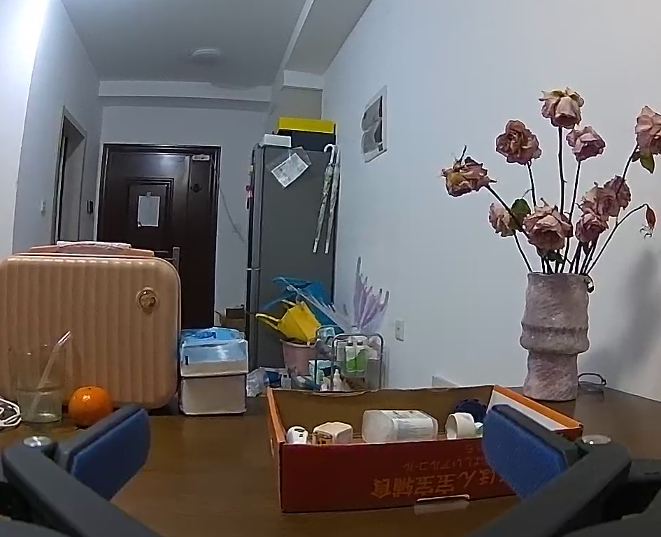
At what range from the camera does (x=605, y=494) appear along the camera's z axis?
3.00 inches

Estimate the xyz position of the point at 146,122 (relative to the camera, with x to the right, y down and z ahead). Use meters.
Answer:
(-1.808, -1.449, 4.808)

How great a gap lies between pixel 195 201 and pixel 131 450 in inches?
198.65

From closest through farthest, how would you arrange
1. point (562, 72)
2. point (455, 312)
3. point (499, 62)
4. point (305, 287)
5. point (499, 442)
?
1. point (499, 442)
2. point (562, 72)
3. point (499, 62)
4. point (455, 312)
5. point (305, 287)

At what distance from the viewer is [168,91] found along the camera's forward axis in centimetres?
462.0

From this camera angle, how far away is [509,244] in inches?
57.73

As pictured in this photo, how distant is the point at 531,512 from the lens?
0.228 feet

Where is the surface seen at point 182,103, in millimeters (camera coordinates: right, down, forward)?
(-1443, -1634, 4830)

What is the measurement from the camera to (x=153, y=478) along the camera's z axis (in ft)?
1.649

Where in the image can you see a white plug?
(333, 433)

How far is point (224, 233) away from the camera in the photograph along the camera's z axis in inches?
197.58

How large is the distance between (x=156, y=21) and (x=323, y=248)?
206.4 centimetres

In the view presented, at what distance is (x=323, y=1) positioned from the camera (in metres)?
2.899

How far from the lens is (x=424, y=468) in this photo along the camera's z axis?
46.5cm

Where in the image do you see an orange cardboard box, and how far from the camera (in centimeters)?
(418, 479), 46.5 centimeters

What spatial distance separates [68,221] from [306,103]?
220.5 centimetres

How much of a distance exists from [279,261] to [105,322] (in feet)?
8.841

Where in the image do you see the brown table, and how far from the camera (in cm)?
(208,486), 49.9 cm

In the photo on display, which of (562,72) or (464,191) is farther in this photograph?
(562,72)

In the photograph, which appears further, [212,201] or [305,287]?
[212,201]

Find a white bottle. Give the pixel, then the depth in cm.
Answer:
[399, 424], 61.7 cm
